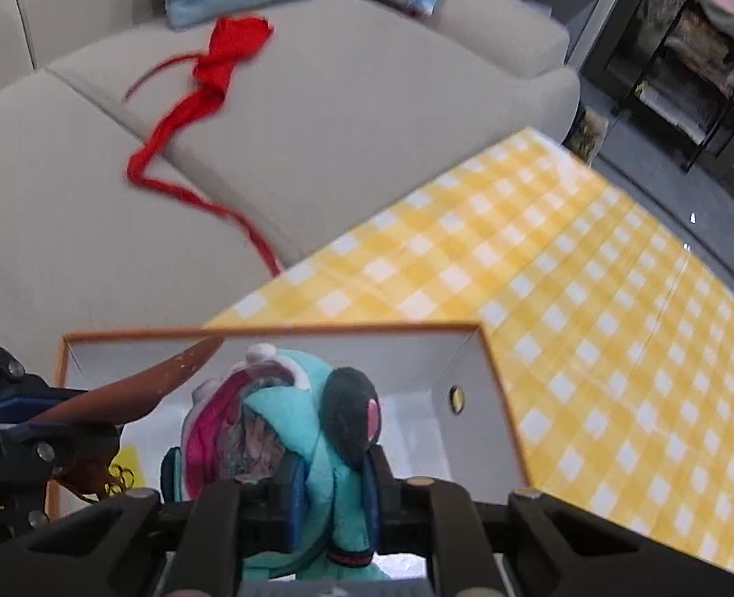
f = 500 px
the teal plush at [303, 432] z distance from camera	14.4 centimetres.
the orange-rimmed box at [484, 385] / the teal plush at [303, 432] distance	22.5 centimetres.
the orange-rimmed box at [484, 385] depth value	34.4 centimetres.
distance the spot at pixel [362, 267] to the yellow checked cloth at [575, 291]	26.1 centimetres.
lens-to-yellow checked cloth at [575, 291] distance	55.9 centimetres.
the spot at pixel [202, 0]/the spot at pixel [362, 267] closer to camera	The spot at pixel [362, 267].
